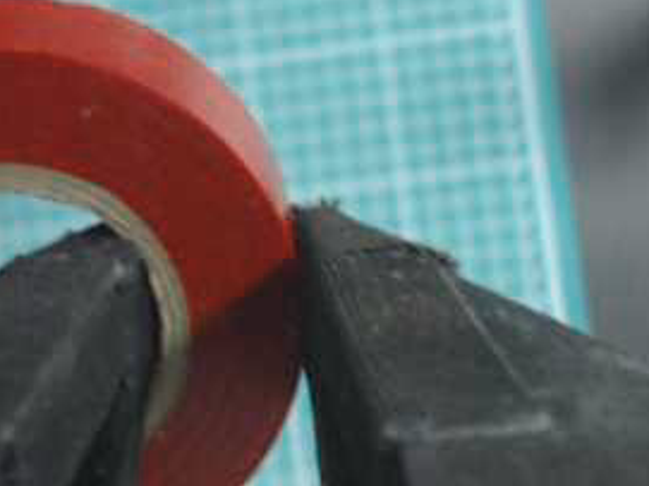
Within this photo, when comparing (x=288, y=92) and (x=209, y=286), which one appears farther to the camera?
(x=288, y=92)

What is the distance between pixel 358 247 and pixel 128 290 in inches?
0.85

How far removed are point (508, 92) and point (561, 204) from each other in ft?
0.149

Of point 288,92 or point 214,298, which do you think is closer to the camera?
point 214,298

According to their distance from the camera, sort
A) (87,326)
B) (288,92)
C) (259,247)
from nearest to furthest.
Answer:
(87,326) < (259,247) < (288,92)

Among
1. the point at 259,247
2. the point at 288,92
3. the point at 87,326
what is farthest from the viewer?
the point at 288,92

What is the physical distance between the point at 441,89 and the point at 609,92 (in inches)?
2.45

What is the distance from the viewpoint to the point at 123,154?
0.454 feet

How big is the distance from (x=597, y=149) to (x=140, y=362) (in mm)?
441

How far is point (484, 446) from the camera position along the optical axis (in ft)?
0.293

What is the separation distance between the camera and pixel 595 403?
9.9cm

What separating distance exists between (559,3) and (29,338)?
47.6cm

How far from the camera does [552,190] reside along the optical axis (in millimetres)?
561

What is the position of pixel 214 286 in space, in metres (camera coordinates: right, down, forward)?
(-0.011, 0.004, 0.146)

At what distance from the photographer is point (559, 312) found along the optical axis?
1.837 feet

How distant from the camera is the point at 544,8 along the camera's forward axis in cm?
56.4

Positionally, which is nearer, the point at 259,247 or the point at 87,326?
the point at 87,326

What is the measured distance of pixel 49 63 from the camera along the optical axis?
13.3cm

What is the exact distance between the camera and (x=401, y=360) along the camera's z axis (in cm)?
10.5

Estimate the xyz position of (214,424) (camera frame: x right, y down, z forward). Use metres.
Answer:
(-0.011, 0.018, 0.153)

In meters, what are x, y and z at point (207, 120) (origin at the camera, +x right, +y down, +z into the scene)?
(-0.011, -0.011, 0.139)

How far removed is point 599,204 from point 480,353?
0.468 m

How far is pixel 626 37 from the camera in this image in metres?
0.566
